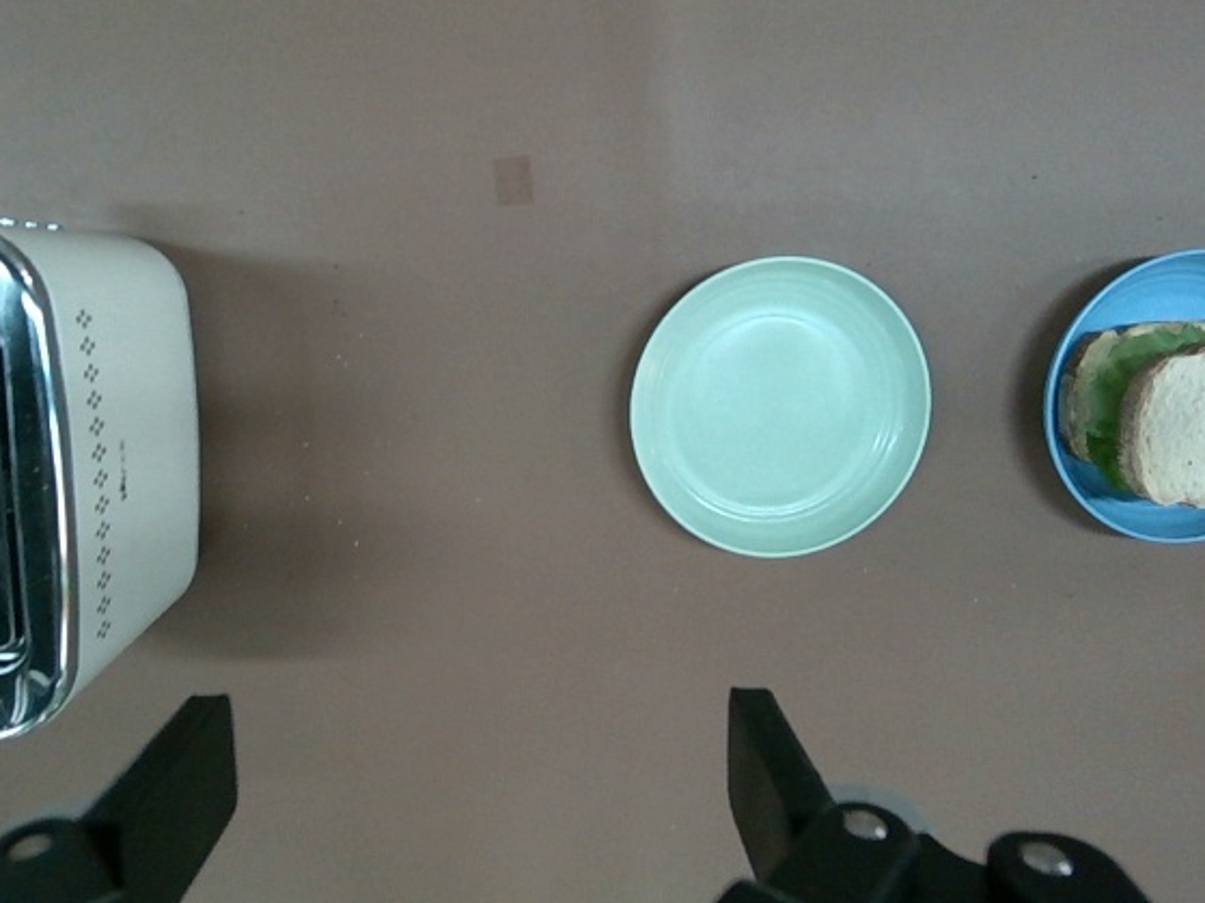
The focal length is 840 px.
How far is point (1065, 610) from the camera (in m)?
0.594
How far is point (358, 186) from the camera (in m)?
0.537
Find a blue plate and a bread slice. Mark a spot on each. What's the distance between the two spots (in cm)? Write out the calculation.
Blue plate: at (1175, 287), depth ≈ 55.6 cm
Bread slice: at (1171, 408), depth ≈ 50.9 cm
Offset across the image ≈ 8.9 cm
Depth offset = 55.6 − 50.9 = 4.7 cm
Straight-line distance = √(offset across the image² + depth offset²) = √(8.9² + 4.7²) = 10.1 cm
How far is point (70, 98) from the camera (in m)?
0.524
